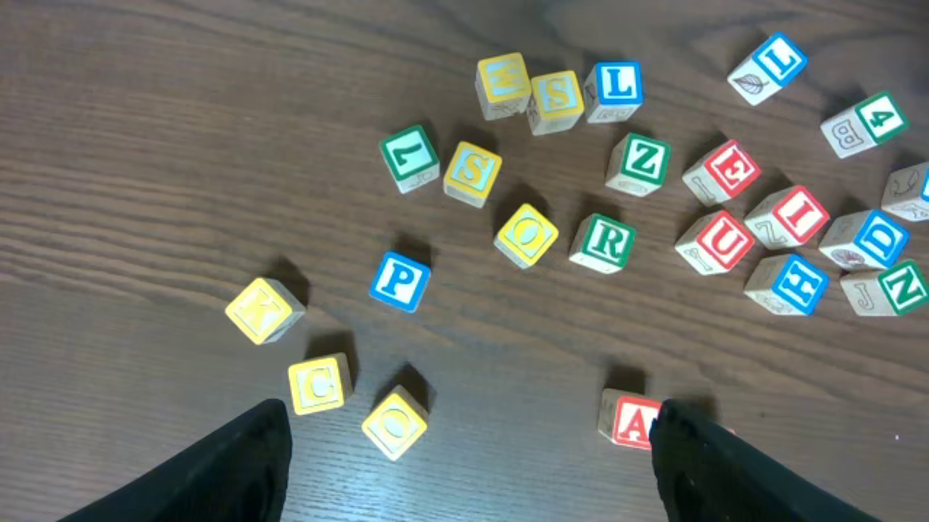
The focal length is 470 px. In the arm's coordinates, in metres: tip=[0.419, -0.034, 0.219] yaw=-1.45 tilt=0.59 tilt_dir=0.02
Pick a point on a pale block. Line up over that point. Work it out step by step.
Pale block: at (905, 202)
Spot straight below the gripper: (442, 355)
Error right in the image ~ 0.320 m
Error up in the image ~ 0.107 m
Image right, in the arm's axes = (cos(yaw), sin(yaw)) = (cos(-1.45), sin(-1.45)) = (0.121, -0.993)
Image up, in the arm's axes = (-sin(yaw), cos(yaw)) = (0.993, 0.121)
Move = error right * image right + error up * image up = 0.320 * (0.121, -0.993) + 0.107 * (0.993, 0.121) = (0.145, -0.305) m
New position = tip + move = (0.419, -0.034) + (0.145, -0.305) = (0.564, -0.339) m
Distance to move = sqrt(0.145**2 + (-0.305)**2) = 0.338 m
Lined up before moving (within 0.02 m)? 0.338 >= 0.02, so no
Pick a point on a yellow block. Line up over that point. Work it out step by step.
Yellow block: at (395, 425)
Spot straight below the gripper: (442, 355)
Error right in the image ~ -0.028 m
Error up in the image ~ -0.040 m
Image right, in the arm's axes = (cos(yaw), sin(yaw)) = (cos(-1.45), sin(-1.45)) = (0.121, -0.993)
Image up, in the arm's axes = (-sin(yaw), cos(yaw)) = (0.993, 0.121)
Move = error right * image right + error up * image up = -0.028 * (0.121, -0.993) + (-0.040) * (0.993, 0.121) = (-0.043, 0.023) m
New position = tip + move = (0.419, -0.034) + (-0.043, 0.023) = (0.376, -0.011) m
Distance to move = sqrt((-0.043)**2 + 0.023**2) = 0.049 m
Lined up before moving (within 0.02 m)? 0.049 >= 0.02, so no
